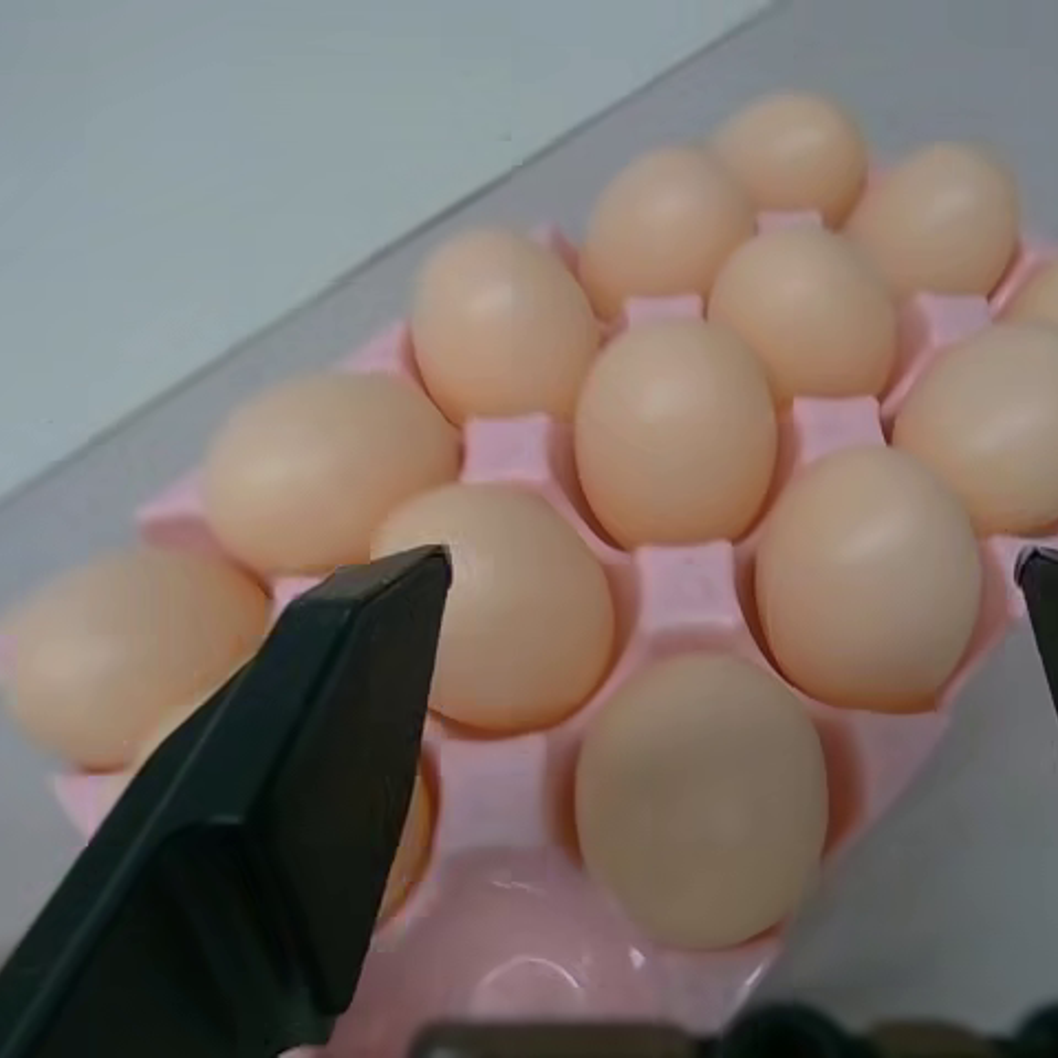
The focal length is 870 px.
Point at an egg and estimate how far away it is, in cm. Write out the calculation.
Position in the image: (699, 772)
Edge pixels: (702, 653), (702, 948)
Span in pixels = 948 - 653 = 295 px
Real span ~ 4.3 cm
Distance = focal length * real span / span in pixels = 870 * 4.3 / 295 = 12.7 cm
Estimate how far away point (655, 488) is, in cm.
15.4
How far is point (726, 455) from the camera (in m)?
0.157
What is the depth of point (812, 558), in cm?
13.9
